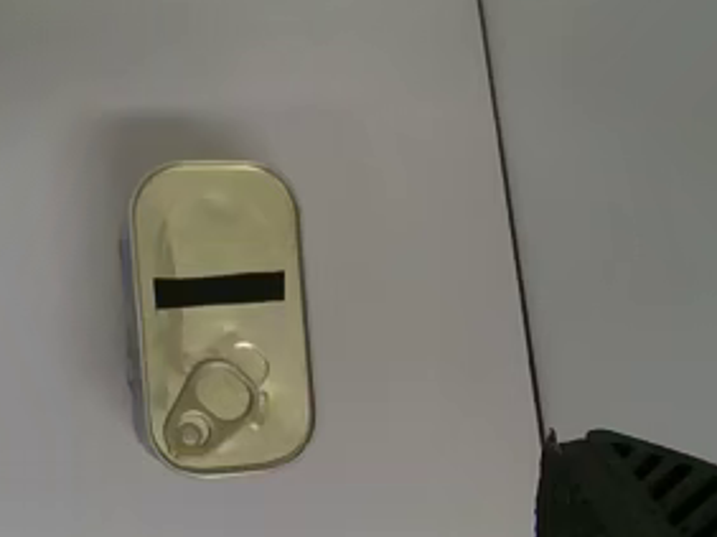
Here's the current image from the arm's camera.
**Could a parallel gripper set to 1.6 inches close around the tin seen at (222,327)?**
nope

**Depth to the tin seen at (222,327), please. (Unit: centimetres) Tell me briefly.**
The tin seen at (222,327) has a depth from the camera of 32.2 centimetres.

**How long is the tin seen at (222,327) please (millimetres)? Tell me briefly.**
Judging from the image, the tin seen at (222,327) is about 99 millimetres long.

